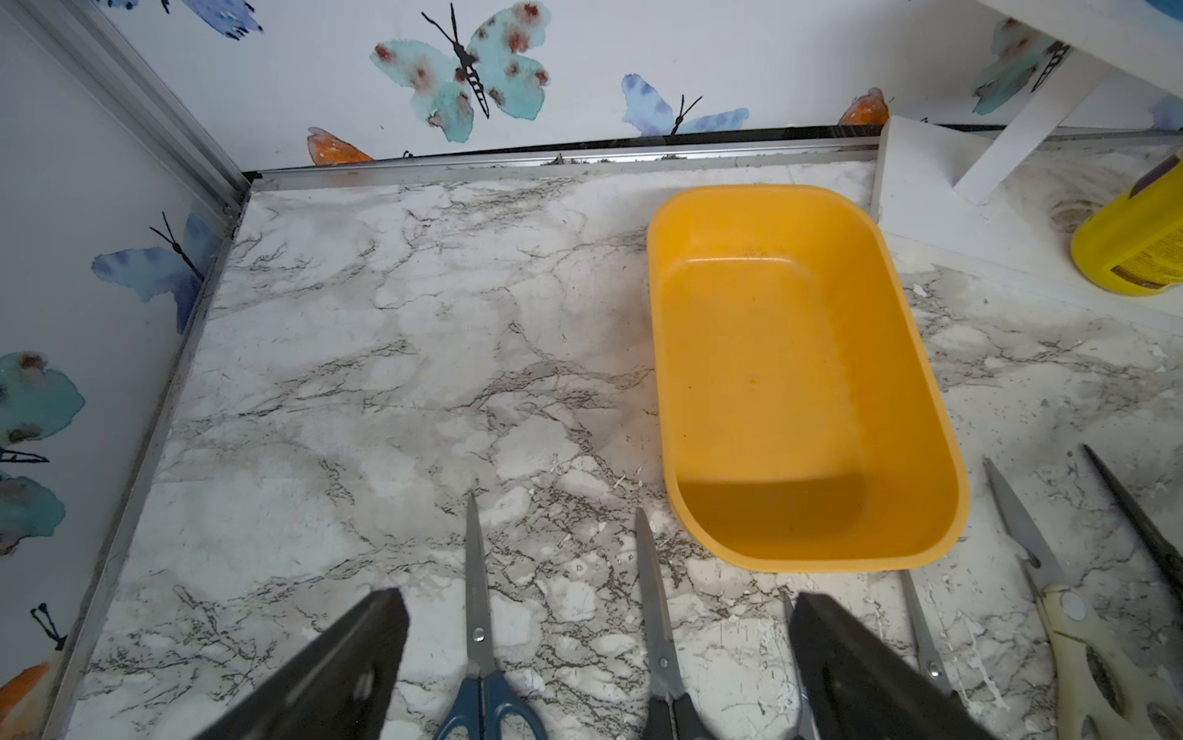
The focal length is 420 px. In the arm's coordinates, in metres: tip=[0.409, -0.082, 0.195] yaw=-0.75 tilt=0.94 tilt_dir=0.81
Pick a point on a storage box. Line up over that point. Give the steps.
Storage box: pixel (768, 359)
Where the gripper would land: (595, 606)
Error right in the image: about 0.134 m
Error up in the image: about 0.158 m
Image right, in the arm's axes = (cos(yaw), sin(yaw)) = (cos(-0.75), sin(-0.75)) = (0.732, -0.682)
Image up, in the arm's axes = (-sin(yaw), cos(yaw)) = (0.682, 0.732)
Move = error right * image right + error up * image up = 0.134 * (0.732, -0.682) + 0.158 * (0.682, 0.732) = (0.206, 0.024) m
New position = tip + move = (0.409, -0.082) + (0.206, 0.024) = (0.615, -0.058) m
Distance to move = sqrt(0.206^2 + 0.024^2) = 0.207 m
Lined up before moving (within 0.02 m)? 0.207 >= 0.02, so no
